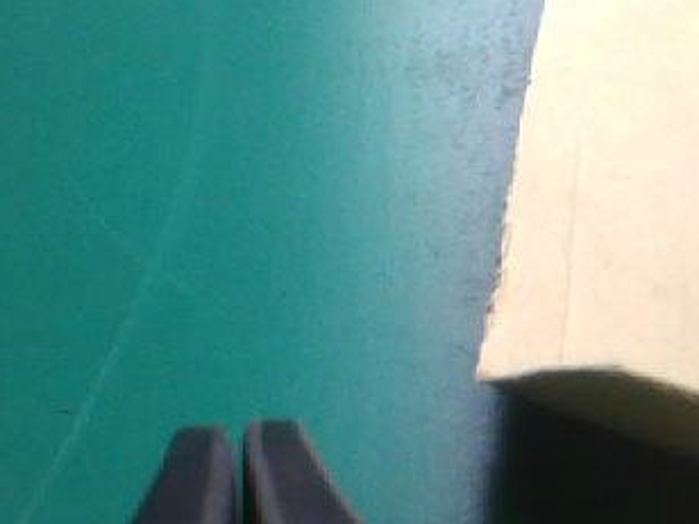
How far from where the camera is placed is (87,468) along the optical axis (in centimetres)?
33.4

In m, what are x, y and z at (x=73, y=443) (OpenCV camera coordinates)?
(-0.085, 0.056, 0.341)

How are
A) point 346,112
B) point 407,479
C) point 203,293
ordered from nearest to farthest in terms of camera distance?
point 407,479 → point 203,293 → point 346,112

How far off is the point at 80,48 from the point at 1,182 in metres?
0.092

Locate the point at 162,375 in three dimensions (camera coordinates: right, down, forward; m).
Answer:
(-0.060, 0.037, 0.357)

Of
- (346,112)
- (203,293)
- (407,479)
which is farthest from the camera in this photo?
(346,112)

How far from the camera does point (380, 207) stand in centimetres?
40.3

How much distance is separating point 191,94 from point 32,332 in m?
0.137

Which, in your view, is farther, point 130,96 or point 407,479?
point 130,96

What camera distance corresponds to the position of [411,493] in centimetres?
31.9

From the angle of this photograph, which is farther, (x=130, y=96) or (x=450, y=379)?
(x=130, y=96)

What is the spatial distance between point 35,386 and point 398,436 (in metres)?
0.119

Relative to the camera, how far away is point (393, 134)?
432 millimetres

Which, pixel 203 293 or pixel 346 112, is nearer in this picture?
pixel 203 293

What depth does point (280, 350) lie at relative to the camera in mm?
360

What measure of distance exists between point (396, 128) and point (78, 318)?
0.470 feet

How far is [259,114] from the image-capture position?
450mm

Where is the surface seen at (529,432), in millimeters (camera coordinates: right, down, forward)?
(50, 48, 330)

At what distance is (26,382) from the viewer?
1.181 ft

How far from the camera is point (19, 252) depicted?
405 millimetres

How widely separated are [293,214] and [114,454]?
11.4cm

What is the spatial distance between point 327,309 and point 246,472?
10.51 inches

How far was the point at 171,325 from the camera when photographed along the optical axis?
37.2 centimetres
